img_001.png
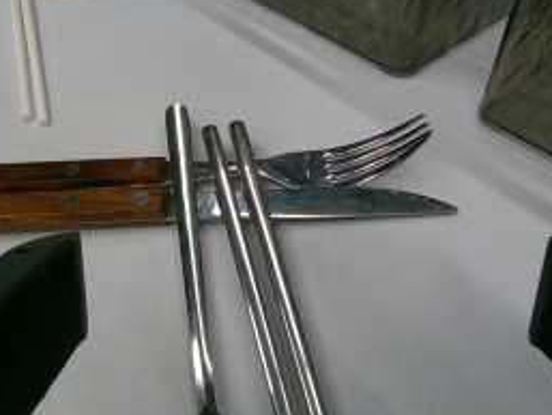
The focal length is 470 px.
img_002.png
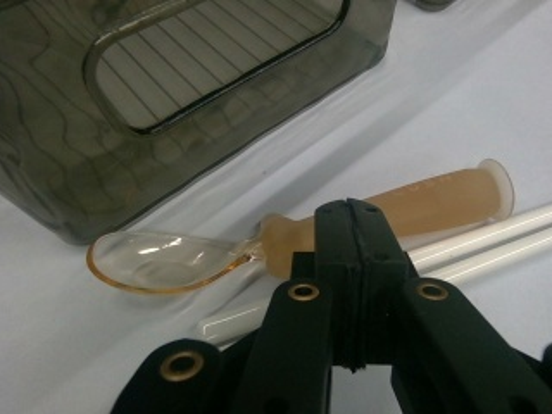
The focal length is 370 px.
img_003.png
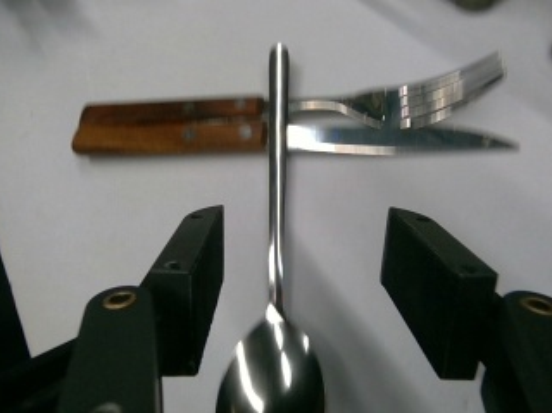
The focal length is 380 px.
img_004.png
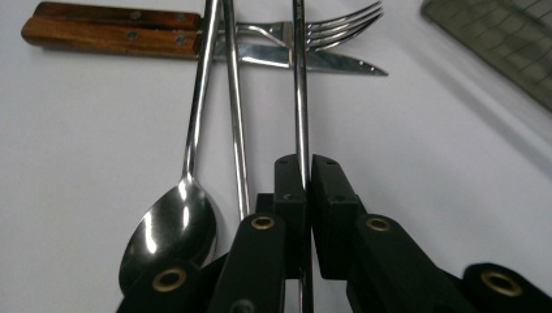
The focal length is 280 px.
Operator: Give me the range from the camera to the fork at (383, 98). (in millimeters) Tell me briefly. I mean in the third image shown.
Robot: The fork at (383, 98) sits 174 mm from the camera.
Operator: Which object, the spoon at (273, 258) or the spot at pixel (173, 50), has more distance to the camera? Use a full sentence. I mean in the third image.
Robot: In terms of distance to the camera, between the spoon at (273, 258) and the spot at pixel (173, 50) the larger belongs to the spot at pixel (173, 50).
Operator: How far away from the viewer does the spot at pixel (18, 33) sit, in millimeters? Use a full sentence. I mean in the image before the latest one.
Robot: The spot at pixel (18, 33) has a depth from the camera of 256 mm.
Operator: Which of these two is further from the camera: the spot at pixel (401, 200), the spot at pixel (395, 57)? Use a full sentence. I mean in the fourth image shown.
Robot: Comparing how far the spot at pixel (401, 200) and the spot at pixel (395, 57) are from the camera, the farther is the spot at pixel (395, 57).
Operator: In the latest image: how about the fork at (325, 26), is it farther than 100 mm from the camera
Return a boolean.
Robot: true
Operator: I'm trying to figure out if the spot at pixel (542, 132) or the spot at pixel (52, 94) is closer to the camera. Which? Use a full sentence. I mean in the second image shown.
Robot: The nearer to the camera, of the spot at pixel (542, 132) and the spot at pixel (52, 94), is the spot at pixel (52, 94).
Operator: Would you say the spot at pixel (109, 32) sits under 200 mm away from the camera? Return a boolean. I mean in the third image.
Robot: false
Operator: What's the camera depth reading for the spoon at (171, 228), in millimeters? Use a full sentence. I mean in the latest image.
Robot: From the lens, the spoon at (171, 228) is about 95 mm away.
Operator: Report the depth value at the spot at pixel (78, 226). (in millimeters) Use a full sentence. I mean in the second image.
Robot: Along the camera's viewing axis, the spot at pixel (78, 226) is 120 mm out.
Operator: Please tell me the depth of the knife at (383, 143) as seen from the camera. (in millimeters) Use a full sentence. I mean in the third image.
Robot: Measured from the camera, the knife at (383, 143) is 165 mm away.
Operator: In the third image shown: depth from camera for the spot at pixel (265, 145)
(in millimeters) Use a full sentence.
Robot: From the look of it, the spot at pixel (265, 145) is 170 mm from the camera.
